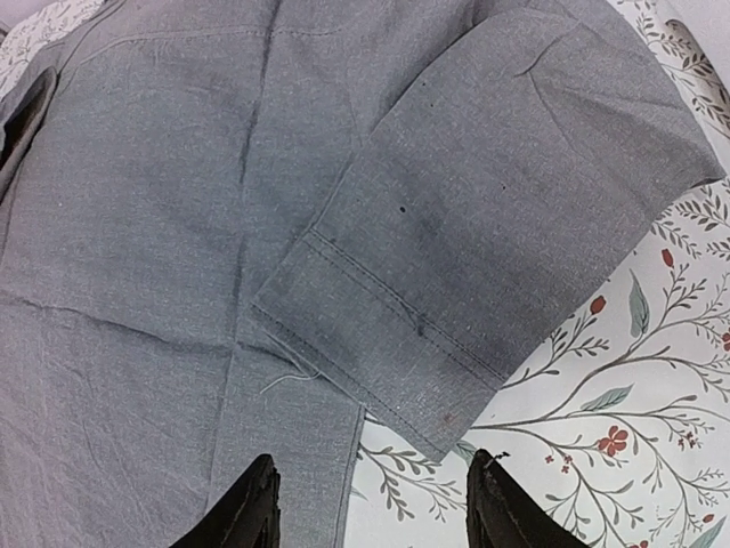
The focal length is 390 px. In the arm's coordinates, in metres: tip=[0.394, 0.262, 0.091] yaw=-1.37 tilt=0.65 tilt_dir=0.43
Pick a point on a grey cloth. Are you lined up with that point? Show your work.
Grey cloth: at (348, 199)
Going straight down, the gripper lands at: (401, 416)
Offset right in the picture ≈ -0.023 m
Offset up in the picture ≈ 0.106 m
Picture right, in the arm's axes = (cos(yaw), sin(yaw)) = (cos(-1.37), sin(-1.37)) = (0.199, -0.980)
Picture up, in the arm's axes = (-sin(yaw), cos(yaw)) = (0.980, 0.199)
Move = offset right × picture right + offset up × picture up = -0.023 × (0.199, -0.980) + 0.106 × (0.980, 0.199) = (0.099, 0.044) m
Target = tip + move = (0.394, 0.262) + (0.099, 0.044) = (0.493, 0.306) m
Length of the move = √(0.099² + 0.044²) = 0.108 m
Lined up (within 0.02 m)? 0.108 ≥ 0.02, so no
